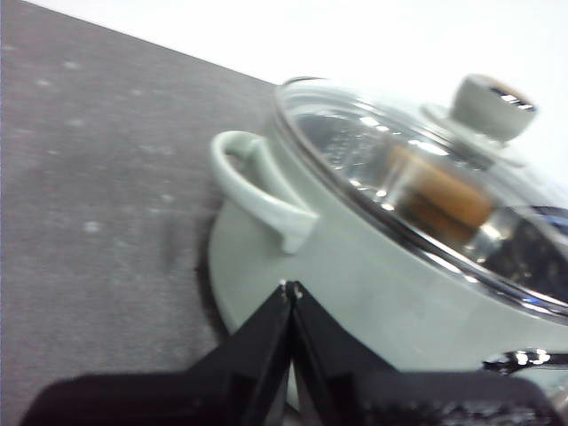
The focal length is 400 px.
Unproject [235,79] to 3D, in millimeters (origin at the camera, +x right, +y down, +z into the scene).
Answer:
(-95, -233, 701)

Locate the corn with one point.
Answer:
[439, 196]

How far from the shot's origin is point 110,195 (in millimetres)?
325

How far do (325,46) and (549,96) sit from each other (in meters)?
0.464

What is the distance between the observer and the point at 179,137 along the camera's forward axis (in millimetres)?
454

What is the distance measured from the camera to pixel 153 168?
38.0 centimetres

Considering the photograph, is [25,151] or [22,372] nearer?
[22,372]

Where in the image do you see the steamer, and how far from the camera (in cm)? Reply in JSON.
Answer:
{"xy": [373, 294], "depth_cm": 17.4}

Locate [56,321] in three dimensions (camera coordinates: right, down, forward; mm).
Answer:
(-129, 59, 222)

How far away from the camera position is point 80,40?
1.842ft

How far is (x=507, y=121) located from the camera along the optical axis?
8.57 inches

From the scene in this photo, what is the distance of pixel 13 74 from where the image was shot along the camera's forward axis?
1.361 ft

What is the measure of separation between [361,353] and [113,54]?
606mm

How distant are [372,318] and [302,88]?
0.177 meters

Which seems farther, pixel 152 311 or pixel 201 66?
pixel 201 66

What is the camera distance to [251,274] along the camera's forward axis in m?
0.218

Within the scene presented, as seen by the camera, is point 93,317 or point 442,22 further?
point 442,22

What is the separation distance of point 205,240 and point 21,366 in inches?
6.04

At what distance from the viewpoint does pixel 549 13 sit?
760 millimetres
